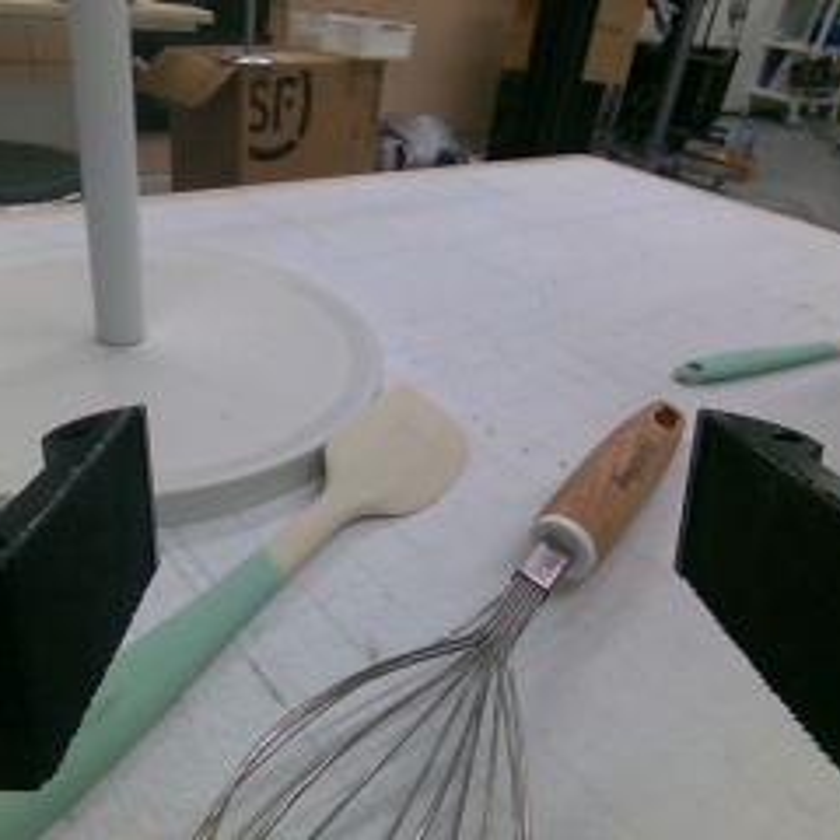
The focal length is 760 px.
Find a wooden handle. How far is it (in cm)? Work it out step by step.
Pixel: (596, 502)
Endpoints: (583, 462), (642, 506)
Span in pixels = √((642 − 583)² + (506 − 462)²) = 74 px
True span ≈ 2.3 cm
Distance = focal length × true span ÷ span in pixels = 760 × 2.3 ÷ 74 = 23.6 cm
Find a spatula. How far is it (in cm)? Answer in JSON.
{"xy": [400, 446], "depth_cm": 26.1}
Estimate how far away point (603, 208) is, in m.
0.58
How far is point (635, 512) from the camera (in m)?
0.24
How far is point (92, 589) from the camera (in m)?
0.08
